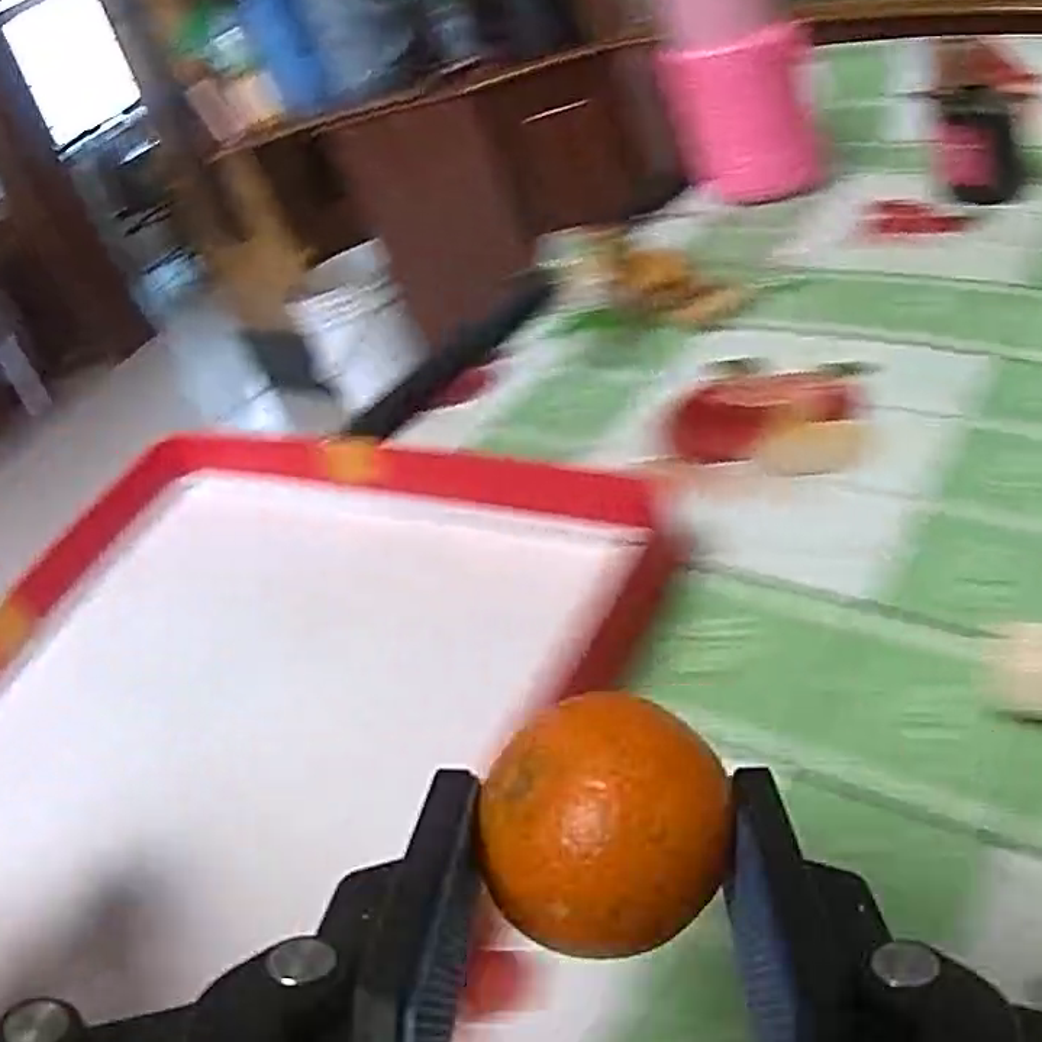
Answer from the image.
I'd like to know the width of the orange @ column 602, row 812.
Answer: 30 millimeters.
